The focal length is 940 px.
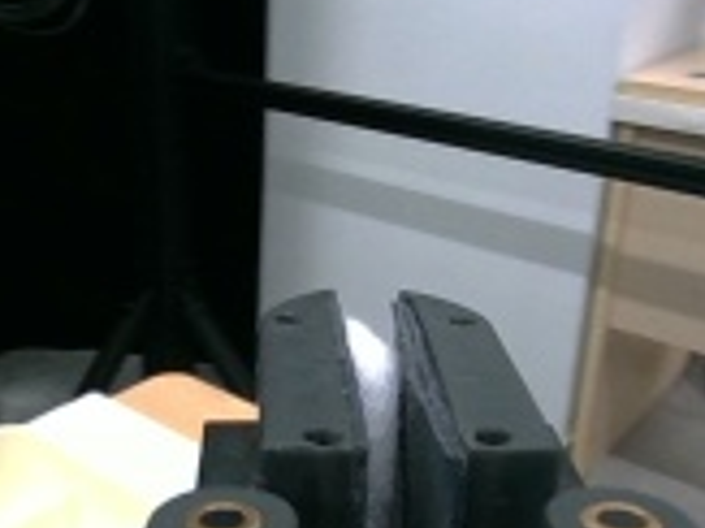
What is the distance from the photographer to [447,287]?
5.781ft

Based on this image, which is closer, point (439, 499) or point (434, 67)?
point (439, 499)

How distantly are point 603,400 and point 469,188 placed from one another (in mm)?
456

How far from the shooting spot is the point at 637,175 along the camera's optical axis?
47.53 inches

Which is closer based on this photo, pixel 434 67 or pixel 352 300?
pixel 434 67

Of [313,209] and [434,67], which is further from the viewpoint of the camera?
[313,209]

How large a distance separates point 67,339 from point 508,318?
2.828ft

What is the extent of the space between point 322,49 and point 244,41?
0.700ft

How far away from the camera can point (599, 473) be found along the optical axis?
1752mm

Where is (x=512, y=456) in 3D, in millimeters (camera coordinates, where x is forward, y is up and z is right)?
(79, -16, 13)

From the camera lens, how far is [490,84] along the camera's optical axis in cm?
158.8

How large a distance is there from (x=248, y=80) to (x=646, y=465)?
1021 mm

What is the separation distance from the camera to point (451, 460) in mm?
80

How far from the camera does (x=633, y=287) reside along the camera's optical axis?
1.59 metres

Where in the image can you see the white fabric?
(369, 365)

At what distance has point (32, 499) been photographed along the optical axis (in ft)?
1.86

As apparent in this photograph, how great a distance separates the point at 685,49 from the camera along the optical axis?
167.7 centimetres

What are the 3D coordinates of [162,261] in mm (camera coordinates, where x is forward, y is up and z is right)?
(1750, 3, -358)
